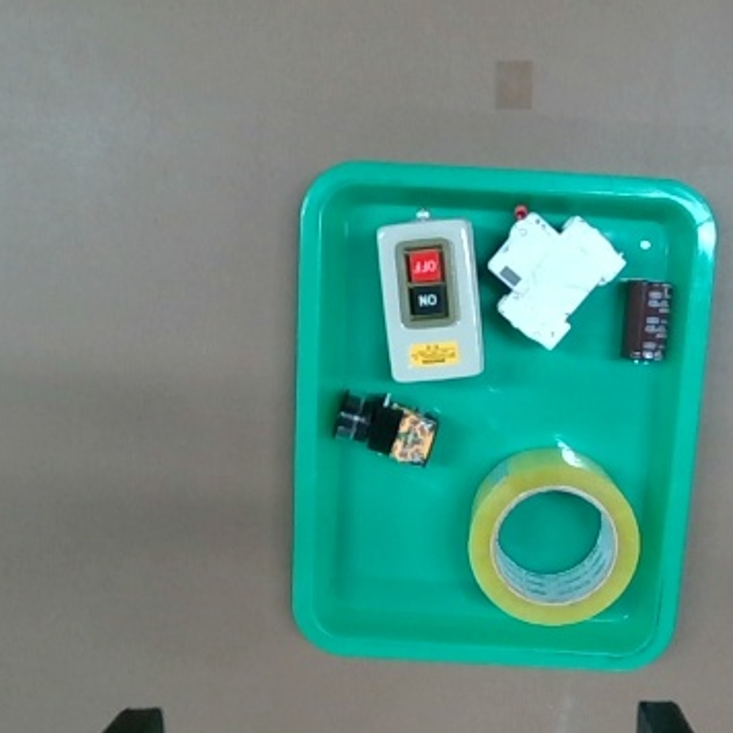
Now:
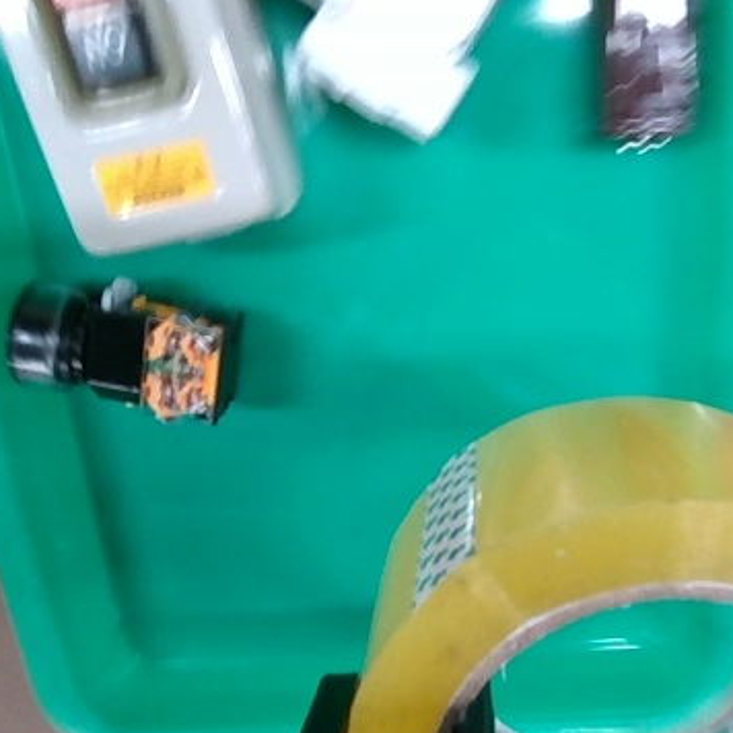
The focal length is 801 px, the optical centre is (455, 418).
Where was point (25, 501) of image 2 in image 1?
[317, 497]
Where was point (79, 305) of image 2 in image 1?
[372, 404]
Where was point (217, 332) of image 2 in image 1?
[433, 423]
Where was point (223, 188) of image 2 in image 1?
[461, 360]
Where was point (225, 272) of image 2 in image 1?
[434, 396]
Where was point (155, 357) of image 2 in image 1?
[403, 431]
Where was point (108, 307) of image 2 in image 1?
[386, 406]
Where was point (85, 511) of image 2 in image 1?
[334, 510]
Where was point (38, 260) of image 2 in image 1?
[344, 379]
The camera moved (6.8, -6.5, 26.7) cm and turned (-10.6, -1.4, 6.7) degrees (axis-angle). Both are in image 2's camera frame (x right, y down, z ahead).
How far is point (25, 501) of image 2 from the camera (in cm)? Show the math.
In image 1: (317, 497)
Lens distortion: small
Without the rotation = (317, 497) rotated by (10.6, 1.4, -6.7) degrees = (339, 363)
Disparity in x = 339 − 25 = 314 px
Pixels from centre = 339 − 455 = -116 px
Depth = (focal length × move right − pixels from centre × move ahead) ÷ disparity = (801 × 6.8 − (-116) × 26.7) ÷ 314 = (5446.8 − (-3097.2)) ÷ 314 = 8544 ÷ 314 = 27.2 cm
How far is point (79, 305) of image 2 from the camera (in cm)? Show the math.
In image 1: (372, 404)
Lens distortion: small
Without the rotation = (372, 404) rotated by (10.6, 1.4, -6.7) degrees = (380, 263)
Disparity in x = 380 − 79 = 301 px
Pixels from centre = 380 − 455 = -75 px
Depth = (focal length × move right − pixels from centre × move ahead) ÷ disparity = (801 × 6.8 − (-75) × 26.7) ÷ 301 = (5446.8 − (-2002.5)) ÷ 301 = 7449.3 ÷ 301 = 24.7 cm
